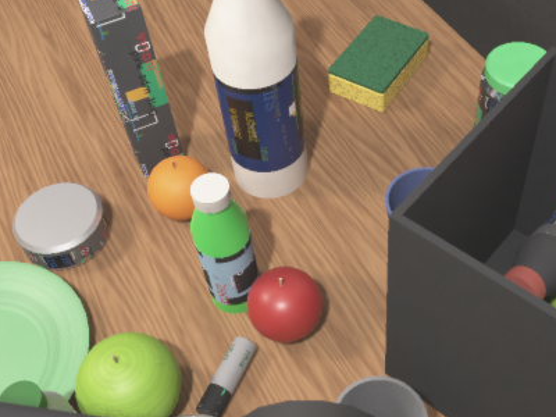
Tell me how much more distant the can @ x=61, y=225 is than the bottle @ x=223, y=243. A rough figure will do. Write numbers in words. twelve centimetres
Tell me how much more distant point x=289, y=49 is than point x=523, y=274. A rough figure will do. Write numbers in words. fourteen centimetres
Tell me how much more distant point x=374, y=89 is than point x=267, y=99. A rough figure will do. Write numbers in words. fourteen centimetres
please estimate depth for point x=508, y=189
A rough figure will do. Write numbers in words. sixty-five centimetres
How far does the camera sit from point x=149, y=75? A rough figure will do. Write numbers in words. seventy-three centimetres
